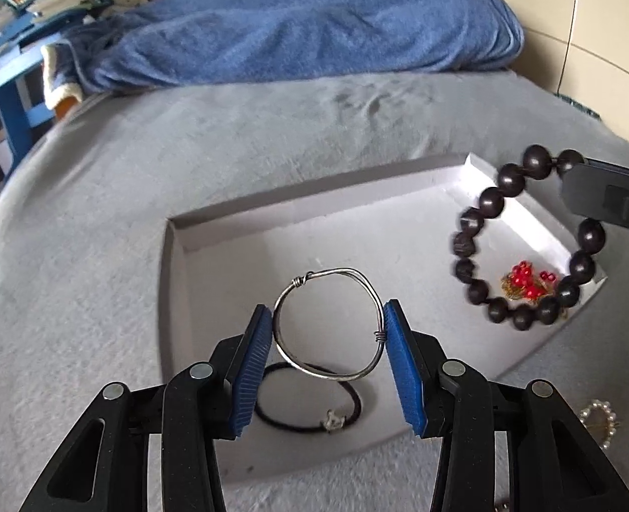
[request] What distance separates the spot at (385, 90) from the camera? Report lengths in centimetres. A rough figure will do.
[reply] 52 centimetres
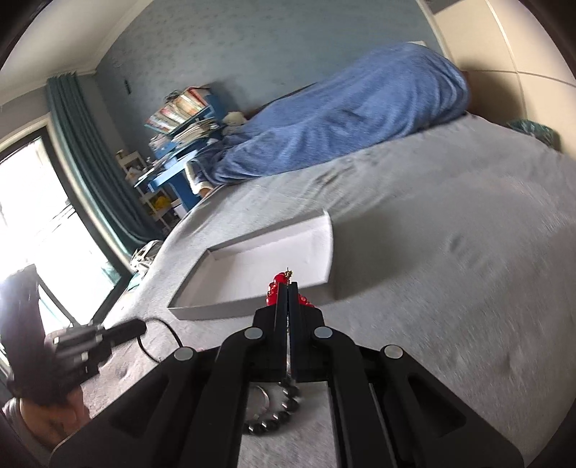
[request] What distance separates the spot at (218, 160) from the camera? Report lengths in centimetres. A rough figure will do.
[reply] 108 centimetres
